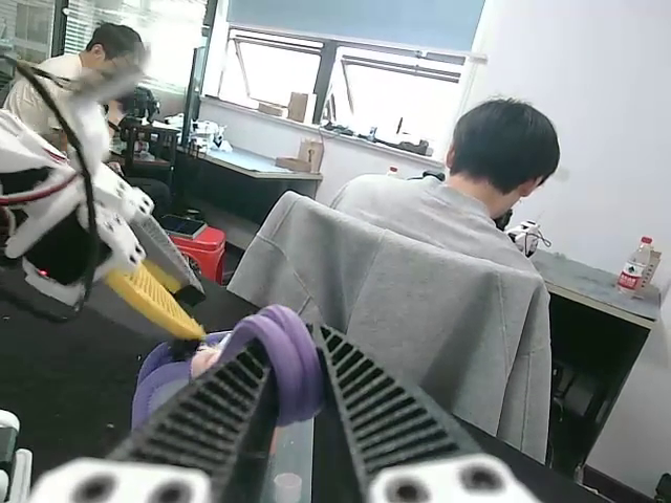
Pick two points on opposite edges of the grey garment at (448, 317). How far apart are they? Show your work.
Physical span ≈ 57.7 cm
Opposite edges: (267, 219), (550, 373)
Span in the image = sqrt((550 - 267)^2 + (373 - 219)^2) = 322 px
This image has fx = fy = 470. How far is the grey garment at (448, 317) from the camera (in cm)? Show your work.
Distance = focal length * physical span / span in the image = 470 * 57.7 / 322 = 84.2 cm
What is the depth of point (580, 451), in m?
1.74
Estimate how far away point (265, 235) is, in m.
0.91
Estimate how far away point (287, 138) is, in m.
2.67
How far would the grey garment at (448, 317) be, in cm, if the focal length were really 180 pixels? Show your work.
Distance = focal length * physical span / span in the image = 180 * 57.7 / 322 = 32.3 cm
